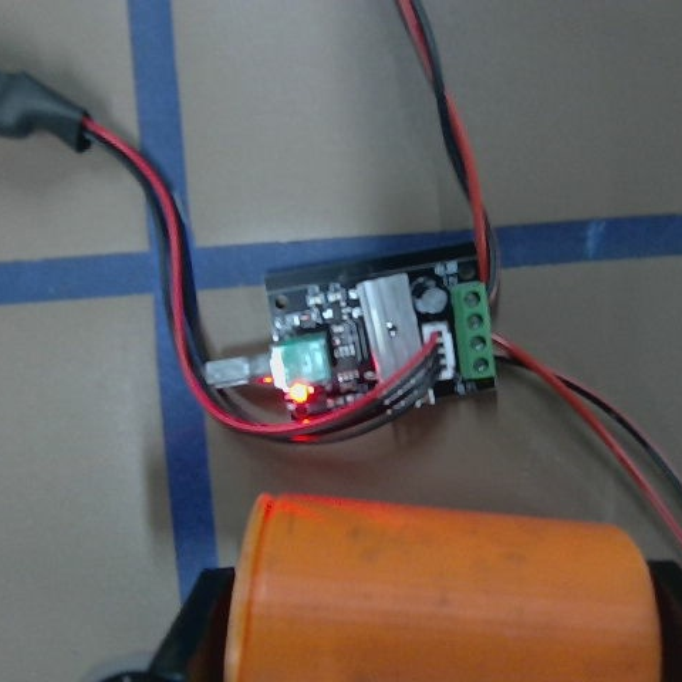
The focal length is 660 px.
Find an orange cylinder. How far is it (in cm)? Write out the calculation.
Position in the image: (442, 590)
Edge pixels: (233, 588), (654, 588)
Span in the image = 654 - 233 = 421 px
Physical span: about 7.2 cm
Depth = focal length * physical span / span in the image = 660 * 7.2 / 421 = 11.3 cm
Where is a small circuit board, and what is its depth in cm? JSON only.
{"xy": [378, 350], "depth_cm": 14.7}
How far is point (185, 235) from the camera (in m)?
0.156
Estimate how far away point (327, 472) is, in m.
0.163
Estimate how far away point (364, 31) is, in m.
0.154
